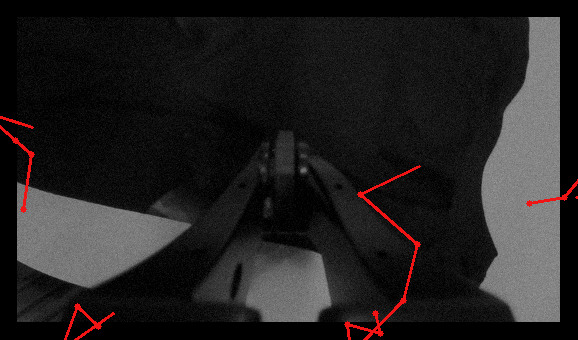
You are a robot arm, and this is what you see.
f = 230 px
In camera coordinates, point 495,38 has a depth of 8.2 in.
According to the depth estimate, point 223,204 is 3.0 in from the camera.
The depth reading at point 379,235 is 2.5 in.
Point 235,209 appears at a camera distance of 2.9 in.
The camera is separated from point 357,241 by 2.4 in.
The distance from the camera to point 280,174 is 3.7 in.
